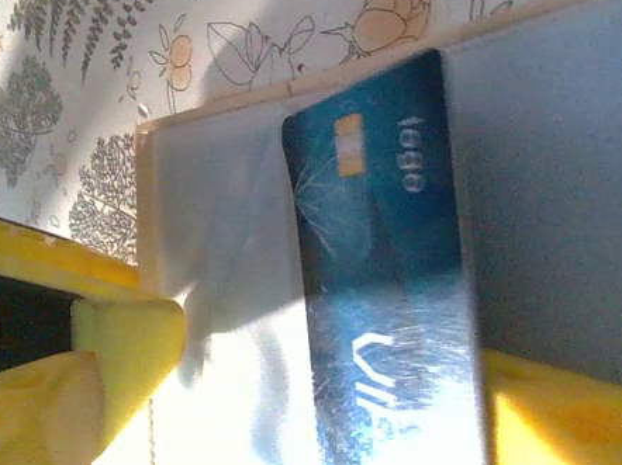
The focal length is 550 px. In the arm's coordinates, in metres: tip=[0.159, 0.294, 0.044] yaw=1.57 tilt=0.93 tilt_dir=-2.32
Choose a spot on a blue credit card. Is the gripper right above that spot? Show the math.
Blue credit card: at (393, 429)
Where the gripper would land: (377, 350)
Offset right in the picture ~ 0.019 m
Offset up in the picture ~ -0.006 m
Picture right, in the arm's axes = (cos(yaw), sin(yaw)) = (cos(1.57), sin(1.57)) = (0.001, 1.000)
Picture up, in the arm's axes = (-sin(yaw), cos(yaw)) = (-1.000, 0.001)
Move = offset right * picture right + offset up * picture up = 0.019 * (0.001, 1.000) + (-0.006) * (-1.000, 0.001) = (0.006, 0.019) m
New position = tip + move = (0.159, 0.294) + (0.006, 0.019) = (0.165, 0.313) m
Distance to move = sqrt(0.006**2 + 0.019**2) = 0.01992 m
Lined up (within 0.02 m)? 0.01992 < 0.02, so yes
